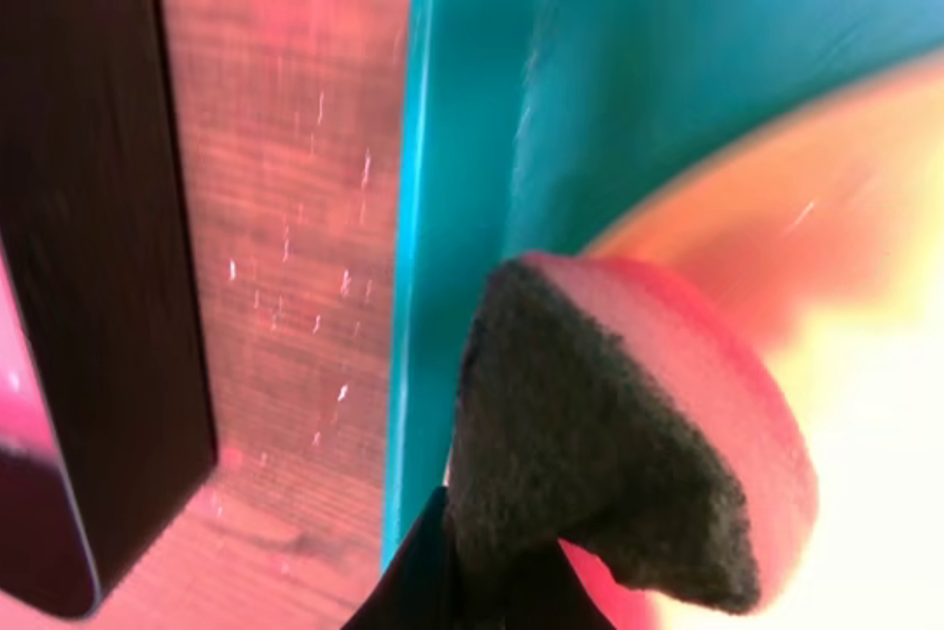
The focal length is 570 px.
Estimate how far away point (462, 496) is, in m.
0.076
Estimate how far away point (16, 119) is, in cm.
9.0
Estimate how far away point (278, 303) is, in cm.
13.3
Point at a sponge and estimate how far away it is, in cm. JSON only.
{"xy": [630, 454], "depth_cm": 6.9}
